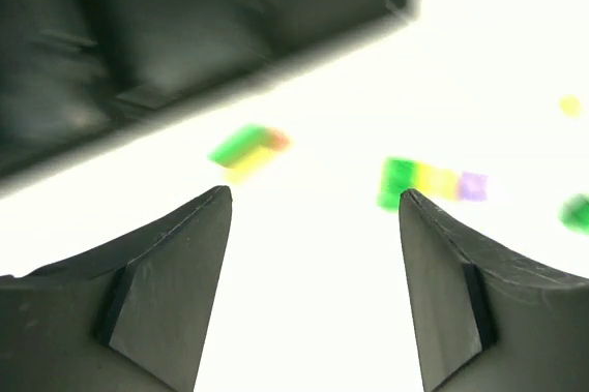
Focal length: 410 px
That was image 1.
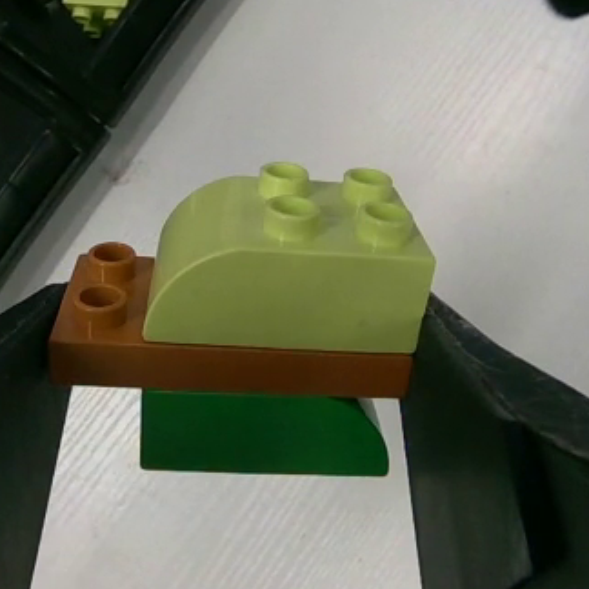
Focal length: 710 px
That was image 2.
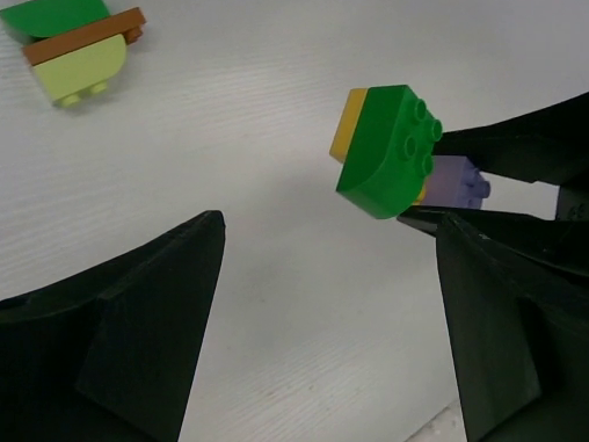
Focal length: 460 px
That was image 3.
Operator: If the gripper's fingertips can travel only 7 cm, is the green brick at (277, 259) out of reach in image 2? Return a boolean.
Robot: False
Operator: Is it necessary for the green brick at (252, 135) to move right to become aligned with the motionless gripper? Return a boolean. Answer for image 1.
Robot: True
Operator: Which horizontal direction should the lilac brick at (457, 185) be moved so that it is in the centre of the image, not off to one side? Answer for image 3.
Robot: left
